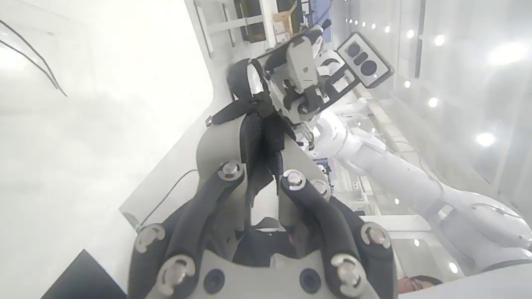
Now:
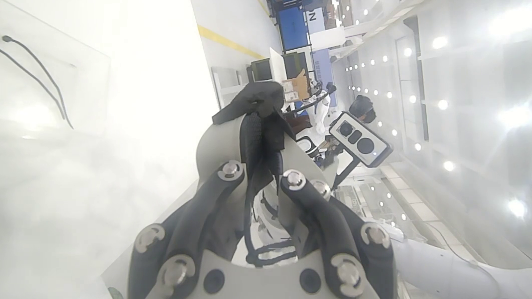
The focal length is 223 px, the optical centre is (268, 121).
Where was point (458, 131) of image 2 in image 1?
[449, 68]
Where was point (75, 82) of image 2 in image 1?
[56, 48]
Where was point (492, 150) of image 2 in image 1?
[476, 87]
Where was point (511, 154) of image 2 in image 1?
[493, 90]
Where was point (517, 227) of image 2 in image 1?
[481, 155]
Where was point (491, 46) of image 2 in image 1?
out of view
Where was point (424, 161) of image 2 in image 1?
[410, 98]
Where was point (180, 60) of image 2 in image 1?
[158, 9]
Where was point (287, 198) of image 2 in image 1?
on the gripper
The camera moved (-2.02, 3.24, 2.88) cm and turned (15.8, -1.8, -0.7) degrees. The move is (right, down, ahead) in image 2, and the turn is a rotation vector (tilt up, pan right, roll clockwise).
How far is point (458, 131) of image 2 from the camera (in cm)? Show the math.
In image 1: (449, 68)
Lens distortion: small
Corrected for the turn = (449, 68) rotated by (-15.8, 1.8, 0.7) degrees = (456, 132)
Parallax in x = 456 - 458 = -2 px, too small to triangulate
Estimated depth ~ 444.7 cm
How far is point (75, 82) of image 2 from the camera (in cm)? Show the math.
In image 1: (56, 48)
Lens distortion: small
Corrected for the turn = (56, 48) rotated by (-15.8, 1.8, 0.7) degrees = (79, 111)
Parallax in y = 111 - 82 = 29 px
Pixels from centre = 111 - 121 = -10 px
Depth = (focal length * move down - pixels from centre * move ahead) / parallax = (223 * 3.24 - (-10) * 2.88) / 29 = (722.52 - (-28.8)) / 29 = 751.32 / 29 = 25.9 cm
